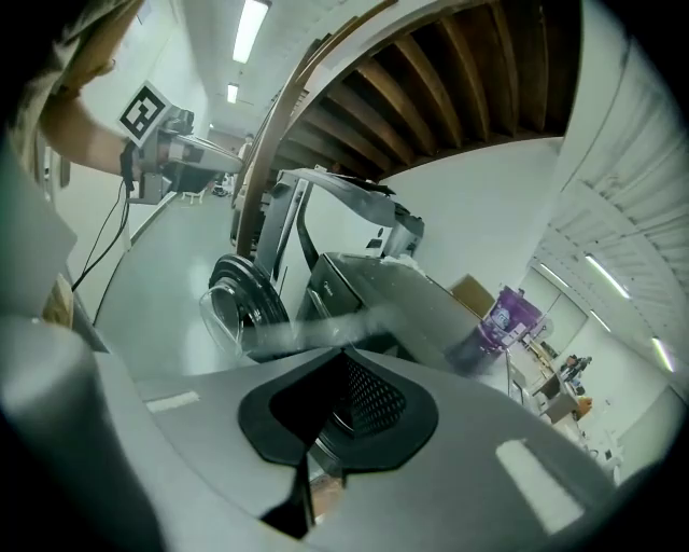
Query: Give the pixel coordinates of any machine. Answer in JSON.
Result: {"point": [389, 291]}
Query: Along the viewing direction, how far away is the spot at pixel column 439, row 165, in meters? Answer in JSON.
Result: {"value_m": 1.345}
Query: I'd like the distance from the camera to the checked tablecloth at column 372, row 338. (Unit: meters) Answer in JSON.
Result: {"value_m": null}
